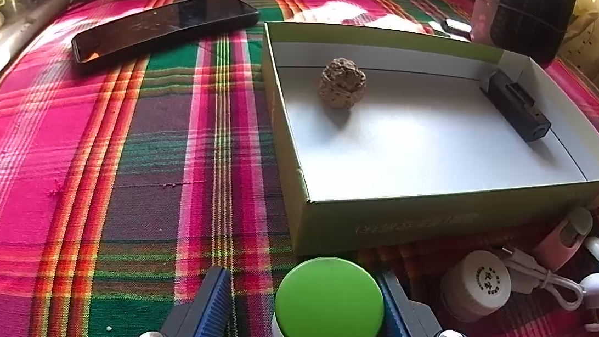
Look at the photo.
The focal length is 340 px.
1. With a dark bar growing down from the image's top, would the green lid stay uncovered longer than the phone?
yes
2. So that the arms' paths don't cross, which object should the right-hand arm in the image handle, the phone or the brown walnut?
the brown walnut
3. If I push the phone from its left side, will it move toward the centre or away from the centre of the photo?
toward the centre
4. A list sorted from nearest to farthest from the camera puts the green lid before the black battery pack. Is that order wrong or correct?
correct
5. Of the two ends of the x-interval covering the black battery pack and the brown walnut, which, right or left, is set by the black battery pack?
right
6. With a barrier placed midway between the black battery pack and the green lid, which side of it in the image, right or left, would the arm reach to grab the green lid?
left
